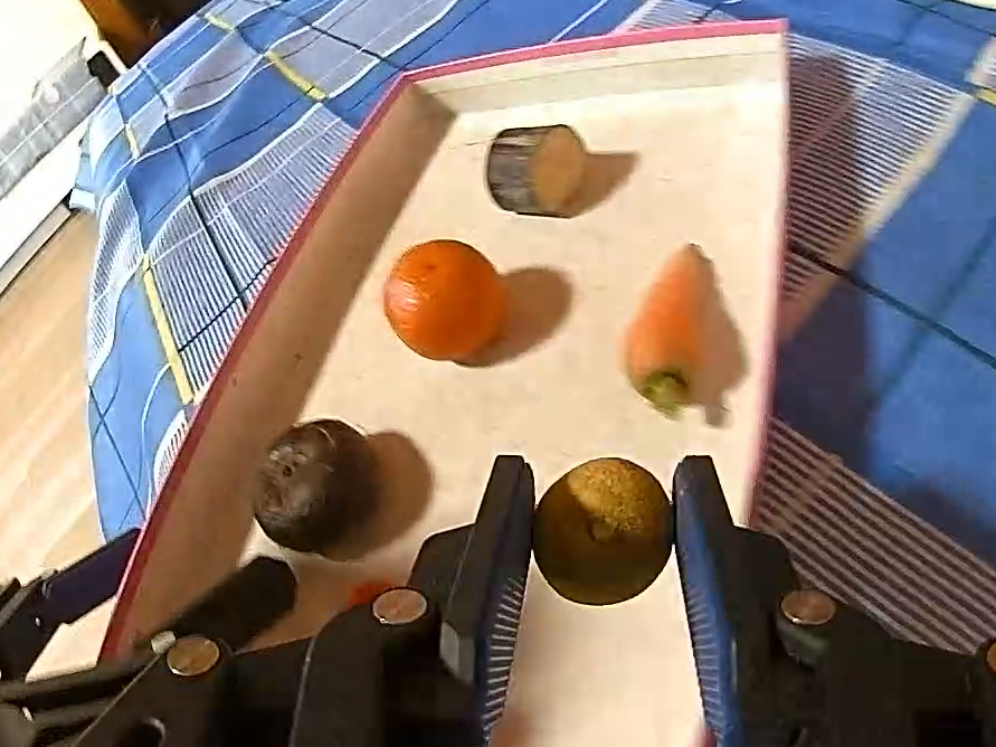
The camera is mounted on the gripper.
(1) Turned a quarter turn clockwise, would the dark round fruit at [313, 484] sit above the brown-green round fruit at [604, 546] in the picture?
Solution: Yes.
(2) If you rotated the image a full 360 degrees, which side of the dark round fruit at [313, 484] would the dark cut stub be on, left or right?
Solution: Right.
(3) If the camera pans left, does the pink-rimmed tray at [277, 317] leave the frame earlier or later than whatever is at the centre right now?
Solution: Later.
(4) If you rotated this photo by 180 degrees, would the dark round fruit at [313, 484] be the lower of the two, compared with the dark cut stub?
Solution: No.
